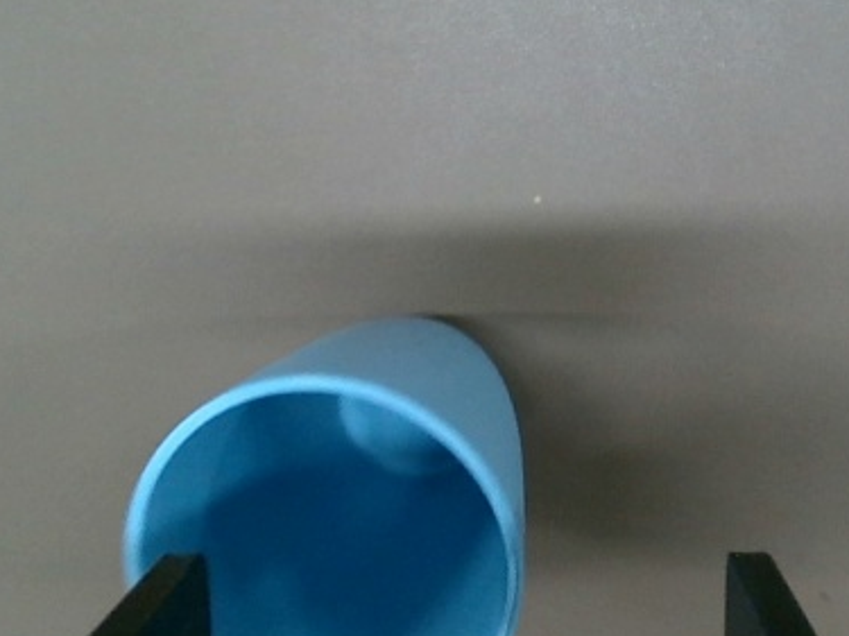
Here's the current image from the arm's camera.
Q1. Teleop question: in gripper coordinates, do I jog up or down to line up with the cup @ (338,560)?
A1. down

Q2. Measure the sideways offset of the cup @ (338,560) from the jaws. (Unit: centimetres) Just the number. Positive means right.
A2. -4.0

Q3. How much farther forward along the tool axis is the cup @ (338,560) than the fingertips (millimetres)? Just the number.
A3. 66

